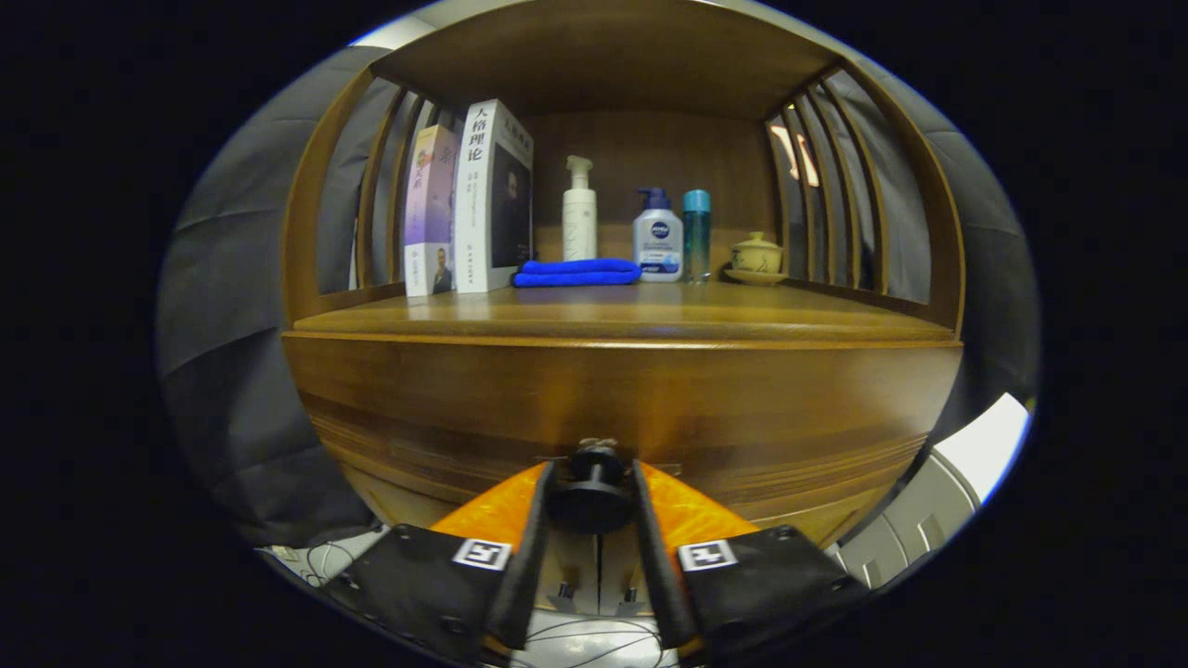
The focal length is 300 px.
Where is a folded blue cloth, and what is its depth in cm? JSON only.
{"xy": [575, 268], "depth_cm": 31.3}
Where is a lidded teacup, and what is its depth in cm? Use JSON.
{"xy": [756, 255], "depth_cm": 34.4}
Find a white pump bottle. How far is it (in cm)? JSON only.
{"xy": [579, 214], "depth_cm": 34.5}
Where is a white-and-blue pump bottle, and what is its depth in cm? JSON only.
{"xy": [659, 237], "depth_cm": 33.9}
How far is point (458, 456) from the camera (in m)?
0.16
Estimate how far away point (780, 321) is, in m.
0.13
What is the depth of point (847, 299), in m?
0.25
